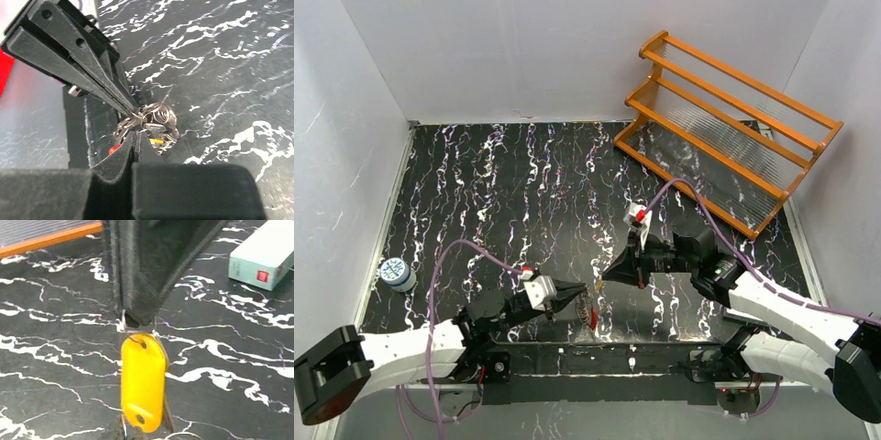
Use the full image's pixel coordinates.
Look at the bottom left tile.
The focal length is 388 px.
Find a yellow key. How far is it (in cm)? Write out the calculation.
Pixel: (143, 383)
Edge pixels: (121, 382), (164, 382)
Span in pixels = 164 - 121 = 43 px
Real span ≈ 1.8 cm
Distance from the camera = focal length × real span / span in pixels = 388 × 1.8 / 43 = 16.2 cm
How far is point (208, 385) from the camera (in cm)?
34.8
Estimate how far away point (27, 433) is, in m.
0.328
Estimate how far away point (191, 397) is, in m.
0.341
